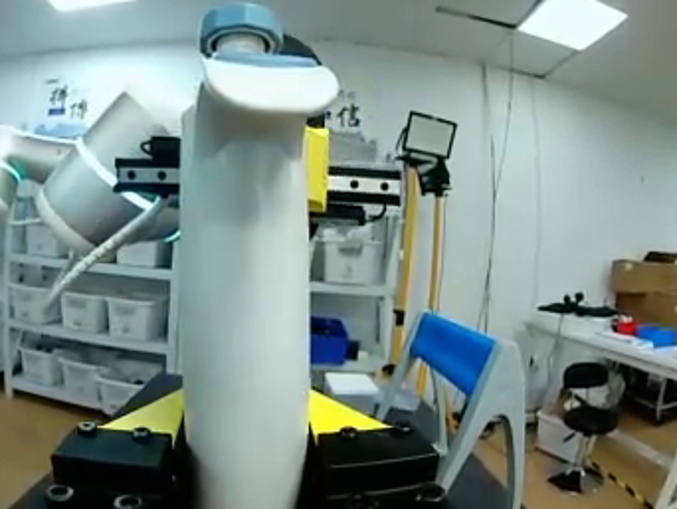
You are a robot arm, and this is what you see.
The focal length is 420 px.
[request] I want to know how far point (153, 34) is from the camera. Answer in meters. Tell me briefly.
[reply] Estimated at 2.51 metres.
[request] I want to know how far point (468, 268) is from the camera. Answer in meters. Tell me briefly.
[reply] Estimated at 2.86 metres.
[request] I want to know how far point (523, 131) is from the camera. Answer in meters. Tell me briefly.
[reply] Estimated at 2.95 metres.
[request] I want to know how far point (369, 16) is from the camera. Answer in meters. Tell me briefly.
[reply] Estimated at 2.40 metres.
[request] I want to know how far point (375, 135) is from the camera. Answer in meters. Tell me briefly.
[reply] Estimated at 2.78 metres.
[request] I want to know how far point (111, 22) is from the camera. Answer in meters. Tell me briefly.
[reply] Estimated at 2.25 metres.
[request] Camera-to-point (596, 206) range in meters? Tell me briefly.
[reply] 3.04 metres or so.
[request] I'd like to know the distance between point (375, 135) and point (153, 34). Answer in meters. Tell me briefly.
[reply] It comes to 1.77 metres.
